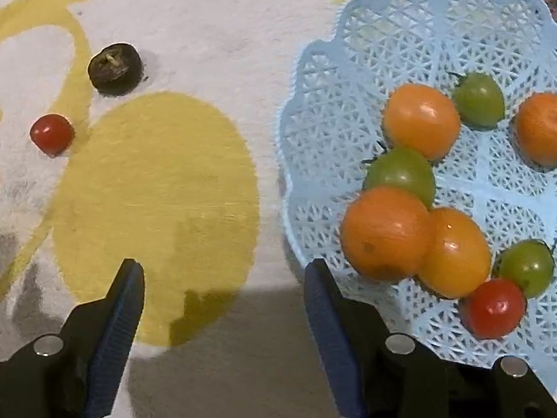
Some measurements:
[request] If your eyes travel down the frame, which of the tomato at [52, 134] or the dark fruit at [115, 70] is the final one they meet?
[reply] The tomato
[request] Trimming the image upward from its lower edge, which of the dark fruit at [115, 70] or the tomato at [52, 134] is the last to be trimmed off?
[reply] The dark fruit
